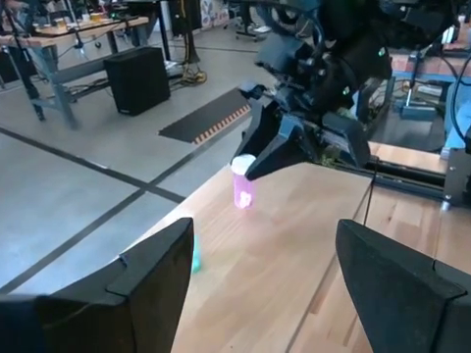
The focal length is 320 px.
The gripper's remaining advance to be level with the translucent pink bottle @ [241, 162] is 25 cm.
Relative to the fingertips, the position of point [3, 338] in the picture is lower.
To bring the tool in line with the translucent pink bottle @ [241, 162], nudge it left.
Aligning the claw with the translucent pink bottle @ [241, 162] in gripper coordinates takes 1 cm left and 5 cm down.
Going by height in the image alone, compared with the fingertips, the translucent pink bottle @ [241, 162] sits higher.
